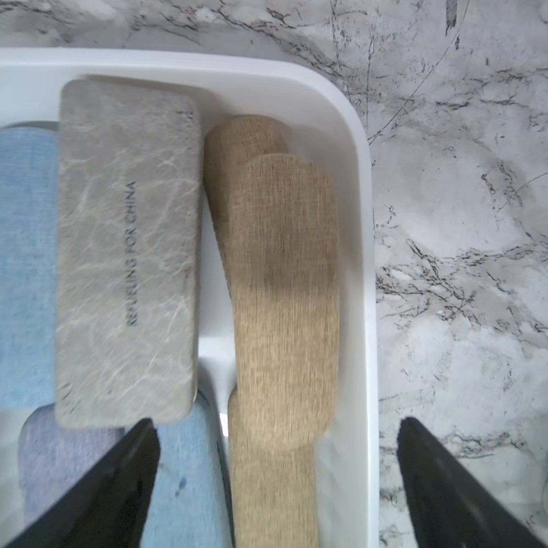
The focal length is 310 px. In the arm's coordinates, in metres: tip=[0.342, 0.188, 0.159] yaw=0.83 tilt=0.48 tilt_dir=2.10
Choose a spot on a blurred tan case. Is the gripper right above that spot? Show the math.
Blurred tan case: at (283, 293)
Going straight down, the gripper lands at: (262, 367)
Gap right in the picture ≈ 0.010 m
Gap up in the picture ≈ 0.038 m
Picture right, in the arm's axes = (cos(yaw), sin(yaw)) = (cos(0.83), sin(0.83)) = (0.675, 0.738)
Picture up, in the arm's axes = (-sin(yaw), cos(yaw)) = (-0.738, 0.675)
Move = gap right × picture right + gap up × picture up = 0.010 × (0.675, 0.738) + 0.038 × (-0.738, 0.675) = (-0.021, 0.033) m
Target = tip + move = (0.342, 0.188) + (-0.021, 0.033) = (0.321, 0.221) m
Distance to move = √((-0.021)² + 0.033²) = 0.039 m
Lined up (within 0.02 m)? 0.039 ≥ 0.02, so no
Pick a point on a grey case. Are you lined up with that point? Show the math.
Grey case: at (127, 251)
Going straight down, the gripper lands at: (262, 367)
Gap right in the picture ≈ -0.068 m
Gap up in the picture ≈ 0.057 m
Picture right, in the arm's axes = (cos(yaw), sin(yaw)) = (cos(0.83), sin(0.83)) = (0.675, 0.738)
Picture up, in the arm's axes = (-sin(yaw), cos(yaw)) = (-0.738, 0.675)
Move = gap right × picture right + gap up × picture up = -0.068 × (0.675, 0.738) + 0.057 × (-0.738, 0.675) = (-0.088, -0.012) m
Target = tip + move = (0.342, 0.188) + (-0.088, -0.012) = (0.254, 0.176) m
Distance to move = √((-0.088)² + (-0.012)²) = 0.089 m
Lined up (within 0.02 m)? 0.089 ≥ 0.02, so no
